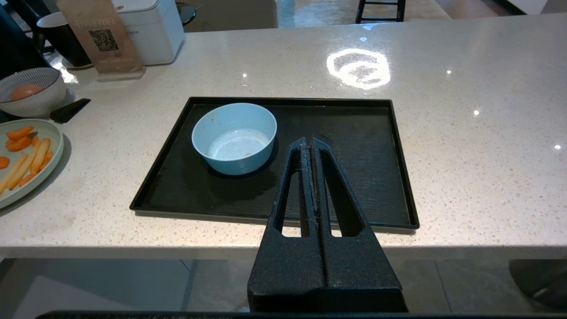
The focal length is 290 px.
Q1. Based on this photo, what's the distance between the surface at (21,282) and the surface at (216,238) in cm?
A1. About 33.9 cm

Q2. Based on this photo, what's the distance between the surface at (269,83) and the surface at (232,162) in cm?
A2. About 27.0 cm

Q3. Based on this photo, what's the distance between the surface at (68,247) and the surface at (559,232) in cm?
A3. About 61.8 cm

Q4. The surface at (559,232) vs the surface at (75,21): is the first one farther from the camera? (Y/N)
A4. N

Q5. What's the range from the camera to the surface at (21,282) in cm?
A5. About 44.0 cm

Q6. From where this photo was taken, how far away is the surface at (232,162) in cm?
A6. About 37.7 cm

